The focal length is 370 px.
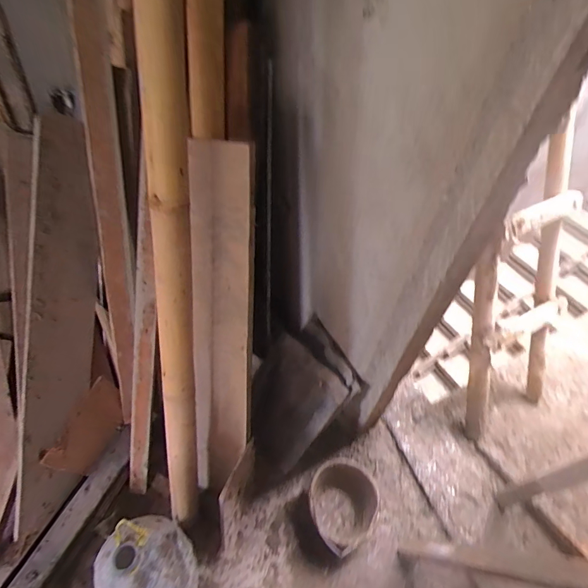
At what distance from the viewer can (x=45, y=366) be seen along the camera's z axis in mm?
1132

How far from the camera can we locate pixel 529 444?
155.6 cm

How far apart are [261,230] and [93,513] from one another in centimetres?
105.6

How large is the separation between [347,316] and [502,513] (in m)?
0.946

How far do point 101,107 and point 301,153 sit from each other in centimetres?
58.7

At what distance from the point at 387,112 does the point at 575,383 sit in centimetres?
172.1

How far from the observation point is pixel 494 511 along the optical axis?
1337 millimetres

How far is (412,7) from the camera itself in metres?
0.706

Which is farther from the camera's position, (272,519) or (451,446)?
(451,446)

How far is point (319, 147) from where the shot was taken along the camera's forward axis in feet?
3.653

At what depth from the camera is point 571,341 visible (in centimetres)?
201.9

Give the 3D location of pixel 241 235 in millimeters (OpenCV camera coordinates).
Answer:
(-130, -144, 921)

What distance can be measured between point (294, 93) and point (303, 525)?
1.402 m

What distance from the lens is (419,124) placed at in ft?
2.490

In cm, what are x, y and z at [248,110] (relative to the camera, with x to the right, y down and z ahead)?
(-13.1, -53.2, 108.9)

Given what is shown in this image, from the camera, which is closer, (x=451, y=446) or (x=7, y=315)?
(x=7, y=315)

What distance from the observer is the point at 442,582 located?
120.6 centimetres

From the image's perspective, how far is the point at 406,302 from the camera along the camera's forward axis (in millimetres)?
977

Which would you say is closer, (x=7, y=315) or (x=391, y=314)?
(x=391, y=314)

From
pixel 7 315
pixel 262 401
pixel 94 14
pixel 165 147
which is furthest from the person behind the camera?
pixel 262 401

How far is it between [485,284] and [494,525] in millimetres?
843

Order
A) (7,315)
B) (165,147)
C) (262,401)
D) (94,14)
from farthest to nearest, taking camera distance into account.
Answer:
1. (262,401)
2. (7,315)
3. (94,14)
4. (165,147)

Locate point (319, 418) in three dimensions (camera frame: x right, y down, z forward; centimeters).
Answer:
(9.0, 43.6, 131.6)
